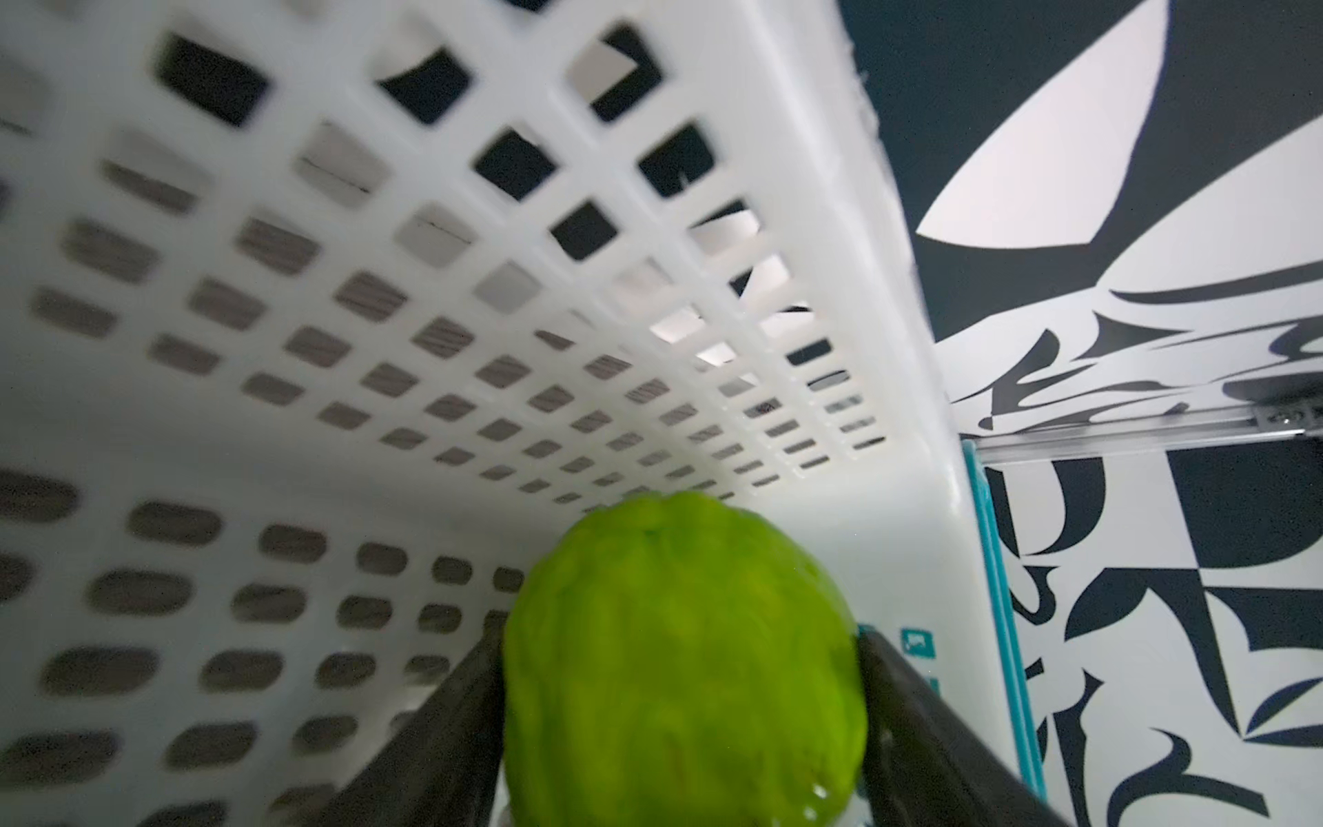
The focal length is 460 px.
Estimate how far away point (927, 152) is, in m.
0.145
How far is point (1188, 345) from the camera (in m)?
0.332
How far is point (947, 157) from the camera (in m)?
0.148
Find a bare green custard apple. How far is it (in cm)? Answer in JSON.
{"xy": [746, 673], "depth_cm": 7.4}
